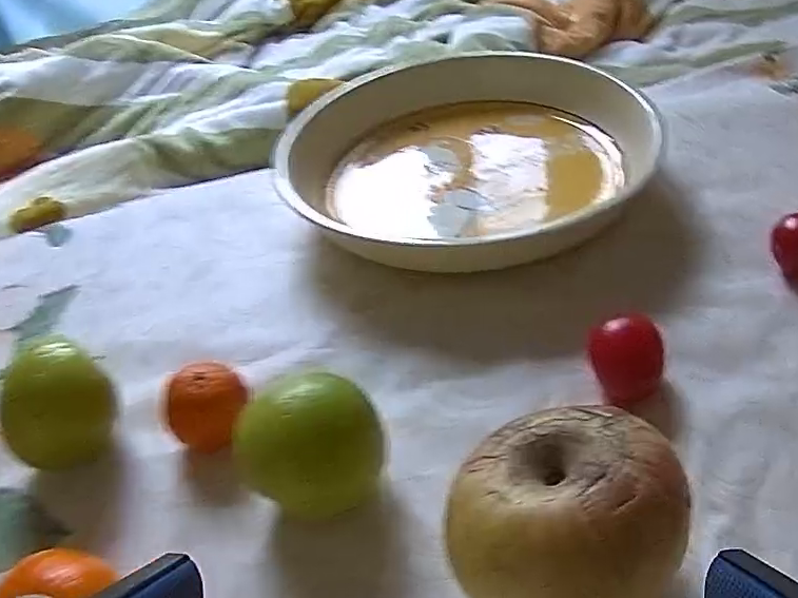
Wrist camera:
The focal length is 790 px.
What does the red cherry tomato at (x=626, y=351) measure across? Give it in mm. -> About 27 millimetres
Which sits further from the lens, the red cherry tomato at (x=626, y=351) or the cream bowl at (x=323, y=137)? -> The cream bowl
